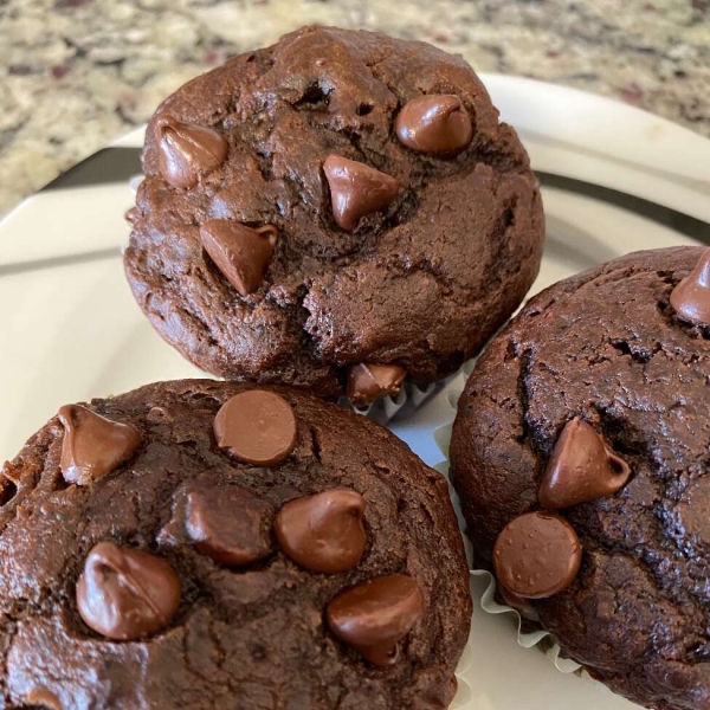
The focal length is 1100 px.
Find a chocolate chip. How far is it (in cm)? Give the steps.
Location: (127, 592)
Opposite edges: (79, 578), (176, 607)
Size in pixels = √((176 − 79)² + (607 − 578)²) = 101 px
True size ≈ 1.3 cm
Depth = focal length × true size / size in pixels = 1100 × 1.3 / 101 = 14.2 cm
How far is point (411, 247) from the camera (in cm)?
17.9
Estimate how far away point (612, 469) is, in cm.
16.0
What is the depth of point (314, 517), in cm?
14.9
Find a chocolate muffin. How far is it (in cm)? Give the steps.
Location: (334, 215)
Opposite edges: (131, 233), (540, 201)
Size in pixels = √((540 − 131)² + (233 − 201)²) = 410 px
True size ≈ 6.7 cm
Depth = focal length × true size / size in pixels = 1100 × 6.7 / 410 = 18.0 cm
